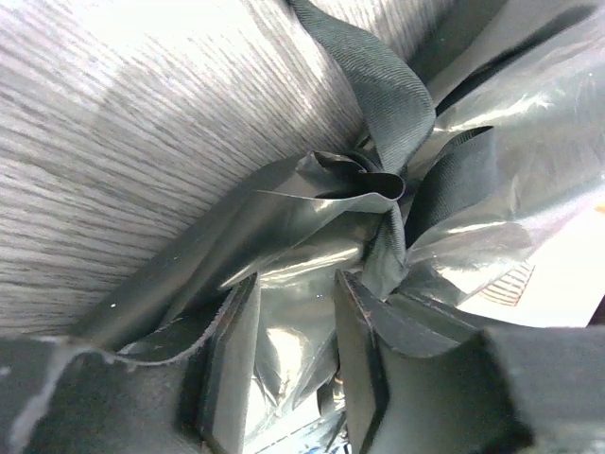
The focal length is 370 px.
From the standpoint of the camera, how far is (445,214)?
0.18 metres

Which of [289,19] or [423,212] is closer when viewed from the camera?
[289,19]

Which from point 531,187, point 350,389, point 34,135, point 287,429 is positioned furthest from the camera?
point 287,429

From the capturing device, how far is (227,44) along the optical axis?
0.355 feet

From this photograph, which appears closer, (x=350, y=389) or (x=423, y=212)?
(x=350, y=389)

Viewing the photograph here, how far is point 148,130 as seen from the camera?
101mm

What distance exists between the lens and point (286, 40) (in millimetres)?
125

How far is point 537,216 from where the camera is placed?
208mm

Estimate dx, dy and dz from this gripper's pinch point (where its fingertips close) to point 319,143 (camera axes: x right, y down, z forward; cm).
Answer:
(1.0, -5.7, 1.9)

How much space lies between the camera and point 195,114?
11.1 cm

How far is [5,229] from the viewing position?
85mm

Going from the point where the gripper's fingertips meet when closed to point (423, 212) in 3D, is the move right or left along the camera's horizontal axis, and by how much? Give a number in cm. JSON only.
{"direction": "right", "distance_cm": 6.3}

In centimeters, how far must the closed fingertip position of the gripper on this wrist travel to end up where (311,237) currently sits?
1.8

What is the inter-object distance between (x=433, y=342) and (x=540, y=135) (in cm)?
17.6

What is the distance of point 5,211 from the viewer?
83 mm

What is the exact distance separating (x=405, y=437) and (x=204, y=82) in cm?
10.2

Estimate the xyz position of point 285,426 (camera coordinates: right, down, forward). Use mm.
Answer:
(-16, 173, 325)

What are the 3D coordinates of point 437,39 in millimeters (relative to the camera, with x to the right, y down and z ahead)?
(72, -102, 197)

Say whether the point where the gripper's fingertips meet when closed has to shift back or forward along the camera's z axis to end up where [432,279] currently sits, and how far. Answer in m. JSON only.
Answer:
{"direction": "forward", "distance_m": 0.060}

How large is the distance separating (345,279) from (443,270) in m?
0.10

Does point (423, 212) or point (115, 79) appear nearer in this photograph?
point (115, 79)

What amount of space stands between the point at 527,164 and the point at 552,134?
19mm

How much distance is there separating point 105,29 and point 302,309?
131 millimetres

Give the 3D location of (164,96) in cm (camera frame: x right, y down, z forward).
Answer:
(-3.8, -3.6, 10.0)

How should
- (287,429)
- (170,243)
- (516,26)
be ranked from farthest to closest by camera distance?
(287,429)
(516,26)
(170,243)

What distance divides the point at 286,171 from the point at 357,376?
7.4cm

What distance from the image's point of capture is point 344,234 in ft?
0.55
